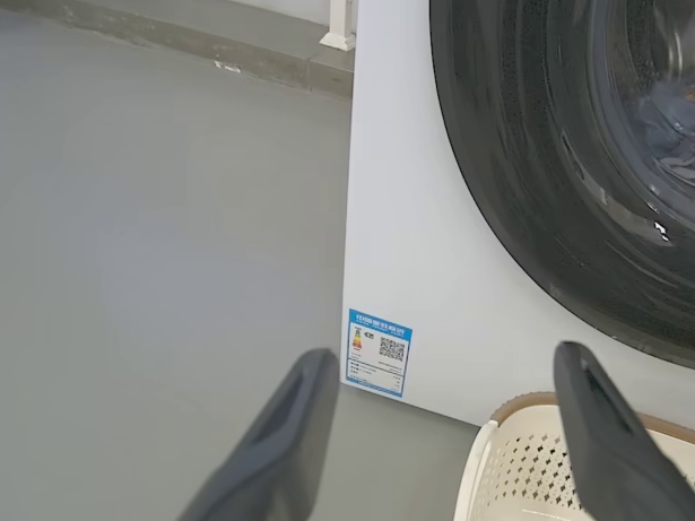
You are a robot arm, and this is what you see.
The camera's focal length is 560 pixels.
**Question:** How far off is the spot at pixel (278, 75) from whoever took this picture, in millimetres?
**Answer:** 1191 mm

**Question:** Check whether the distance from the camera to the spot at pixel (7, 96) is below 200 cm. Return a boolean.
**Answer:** true

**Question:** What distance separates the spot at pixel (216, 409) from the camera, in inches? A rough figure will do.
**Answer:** 24 in

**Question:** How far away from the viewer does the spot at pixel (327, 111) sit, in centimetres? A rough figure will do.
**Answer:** 115 cm

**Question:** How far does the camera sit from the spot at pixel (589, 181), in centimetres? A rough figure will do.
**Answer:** 35 cm

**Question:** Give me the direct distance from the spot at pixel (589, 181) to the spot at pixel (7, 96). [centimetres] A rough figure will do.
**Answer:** 114 cm

